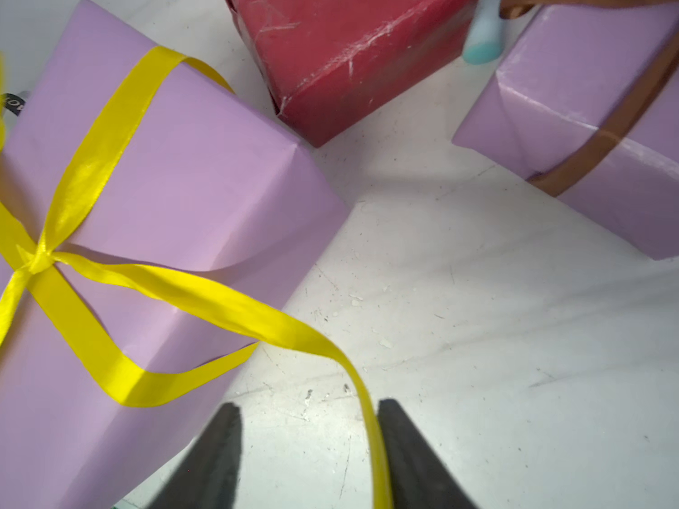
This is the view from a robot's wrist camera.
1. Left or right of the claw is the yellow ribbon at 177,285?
left
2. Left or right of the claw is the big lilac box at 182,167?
left
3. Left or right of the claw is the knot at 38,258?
left
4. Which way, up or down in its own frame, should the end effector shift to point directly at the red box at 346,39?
up
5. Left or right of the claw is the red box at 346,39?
right
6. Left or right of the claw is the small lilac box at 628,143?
right
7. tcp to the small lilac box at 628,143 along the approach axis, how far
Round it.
8 cm
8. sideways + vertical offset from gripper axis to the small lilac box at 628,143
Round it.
15 cm to the right / 6 cm up
